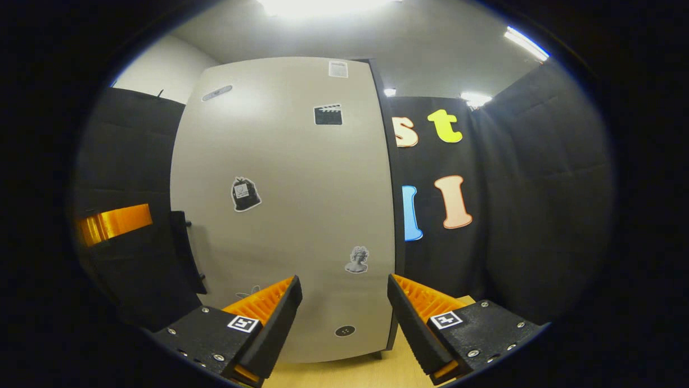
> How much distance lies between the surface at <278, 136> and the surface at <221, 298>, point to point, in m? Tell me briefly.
Measured in 3D, the distance from the surface at <278, 136> to the surface at <221, 298> is 0.287 meters.
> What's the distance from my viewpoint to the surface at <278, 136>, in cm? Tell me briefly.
From where the picture was taken, the surface at <278, 136> is about 22.2 centimeters away.
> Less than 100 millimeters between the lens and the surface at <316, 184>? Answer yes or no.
no
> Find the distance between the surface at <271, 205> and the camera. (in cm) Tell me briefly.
Measured from the camera, the surface at <271, 205> is 21.6 centimeters away.
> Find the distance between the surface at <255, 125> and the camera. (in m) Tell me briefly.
The surface at <255, 125> is at a depth of 0.214 meters.
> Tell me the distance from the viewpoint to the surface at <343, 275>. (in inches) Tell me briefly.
The surface at <343, 275> sits 9.2 inches from the camera.
